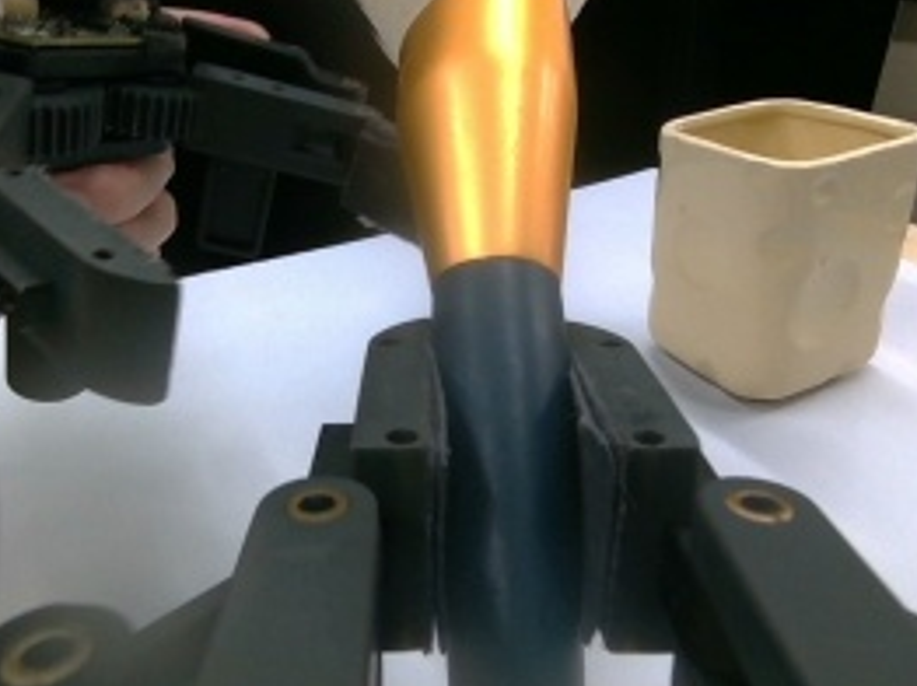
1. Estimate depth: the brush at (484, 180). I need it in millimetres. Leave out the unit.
89
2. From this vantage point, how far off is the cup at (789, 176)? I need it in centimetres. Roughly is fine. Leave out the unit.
27
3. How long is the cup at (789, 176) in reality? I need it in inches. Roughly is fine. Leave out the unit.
5
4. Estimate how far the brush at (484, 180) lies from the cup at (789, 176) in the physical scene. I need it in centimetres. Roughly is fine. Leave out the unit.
23
